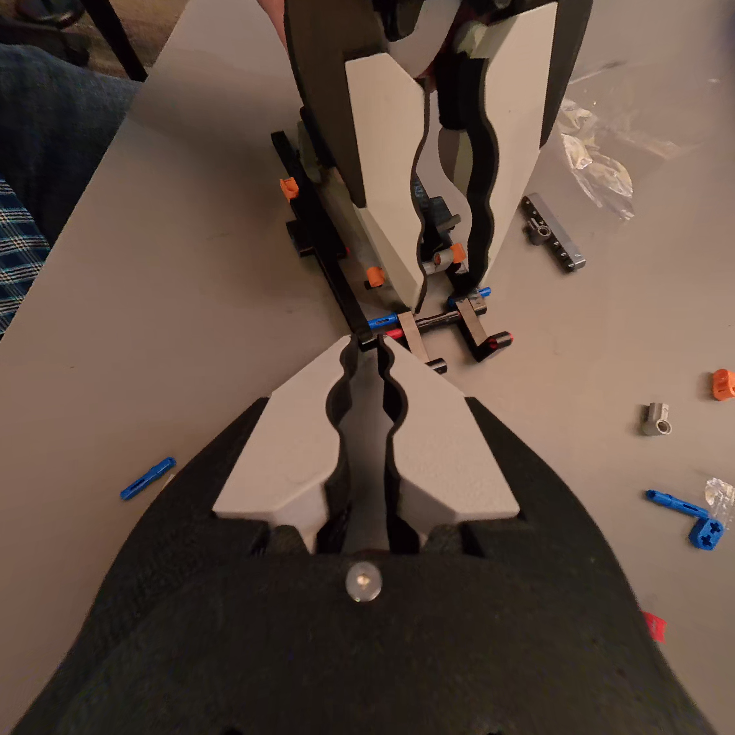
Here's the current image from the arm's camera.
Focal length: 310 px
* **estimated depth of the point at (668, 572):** 137 millimeters
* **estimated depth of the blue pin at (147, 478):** 138 millimeters
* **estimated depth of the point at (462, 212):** 191 millimeters
